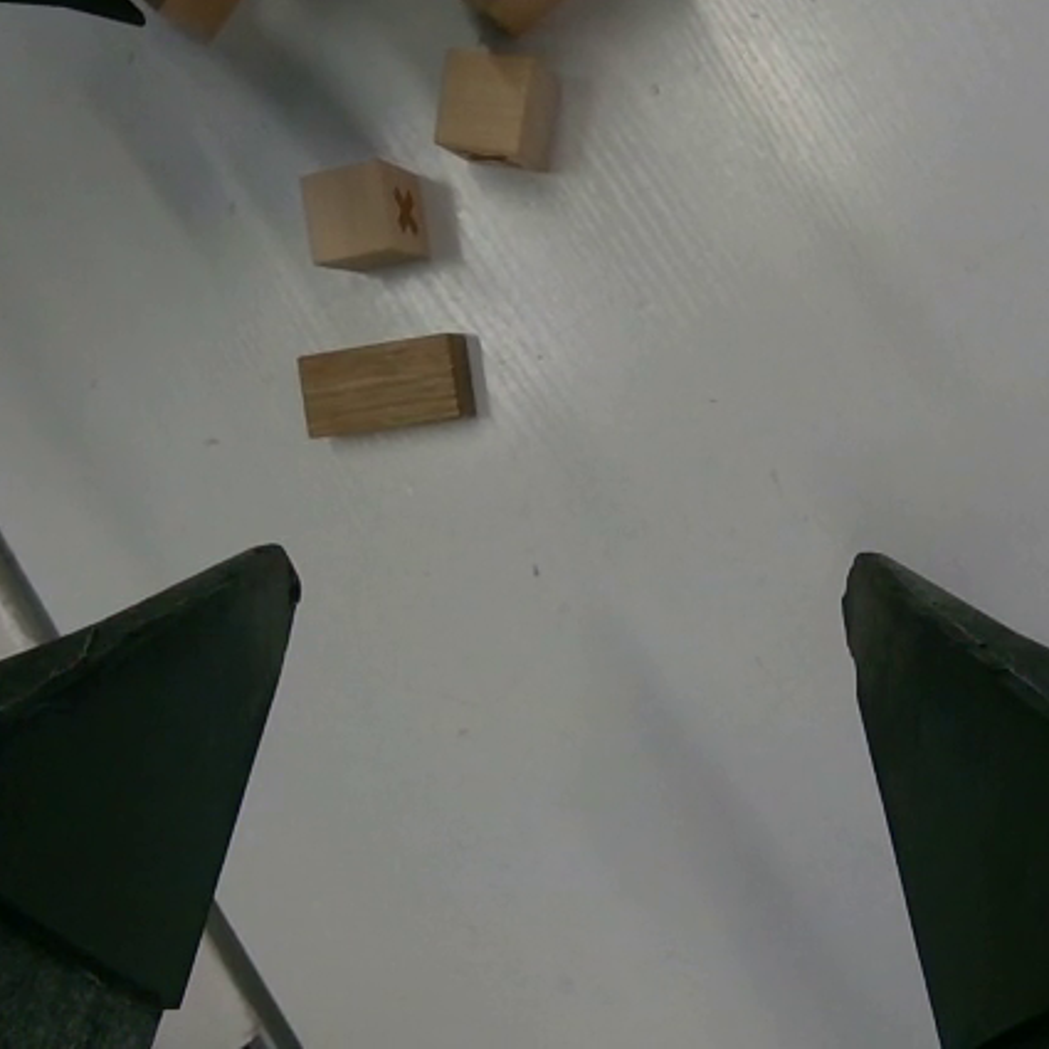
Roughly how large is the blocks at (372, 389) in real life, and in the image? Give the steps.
True size ≈ 6.2 cm
Edge pixels: (304, 401), (474, 373)
Size in pixels = √((474 − 304)² + (401 − 373)²) = 172 px
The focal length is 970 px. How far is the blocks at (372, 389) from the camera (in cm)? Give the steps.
Distance from the camera = focal length × true size ÷ size in pixels = 970 × 6.2 ÷ 172 = 35.0 cm
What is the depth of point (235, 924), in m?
0.389
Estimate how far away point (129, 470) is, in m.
0.382
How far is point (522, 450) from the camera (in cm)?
34.1
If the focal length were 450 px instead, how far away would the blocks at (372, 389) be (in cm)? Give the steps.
Distance from the camera = focal length × true size ÷ size in pixels = 450 × 6.2 ÷ 172 = 16.2 cm
